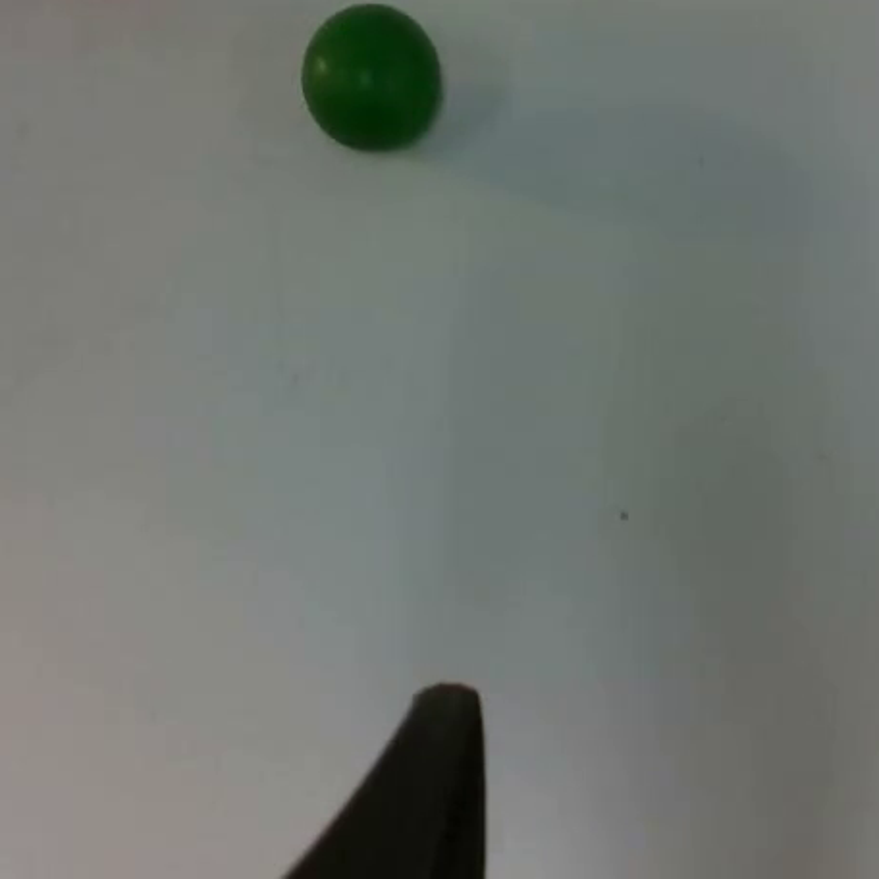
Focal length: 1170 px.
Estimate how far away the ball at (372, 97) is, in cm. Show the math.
Real span ≈ 4.2 cm
Opposite edges: (372, 4), (372, 149)
Span in the image = 149 - 4 = 145 px
Distance from the camera = focal length × real span / span in the image = 1170 × 4.2 / 145 = 33.9 cm
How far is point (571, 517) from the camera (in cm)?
35.2
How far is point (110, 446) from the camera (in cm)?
36.3
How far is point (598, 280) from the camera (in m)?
0.37
